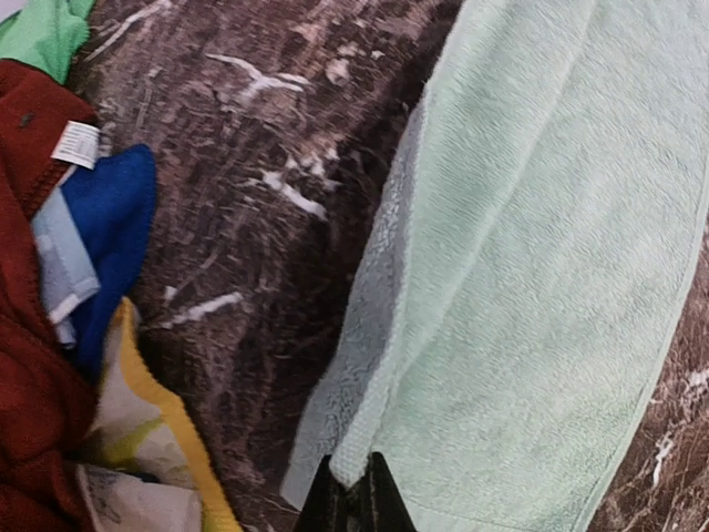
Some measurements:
[request] Say whether the surface at 473,100 is located less than 33 cm from the camera that shot this.
a) No b) Yes
[reply] b
[request] How far away does the surface at 98,231 sit from the point where this was shot?
a) 36.8 cm b) 25.6 cm c) 12.5 cm d) 17.9 cm
[reply] d
[request] Which is closer to the camera if you compare the surface at 479,449 and the surface at 275,196?
a) the surface at 275,196 b) the surface at 479,449
[reply] b
[request] How far does the camera sit from the surface at 424,180?
a) 15.8 cm b) 70.0 cm c) 33.3 cm d) 7.5 cm
[reply] a
[request] Find the distance between the surface at 483,141 and the camera.
a) 15.7 cm b) 7.7 cm
[reply] a
[request] does the surface at 640,354 exceed 22 cm in distance from the camera
a) No b) Yes
[reply] a
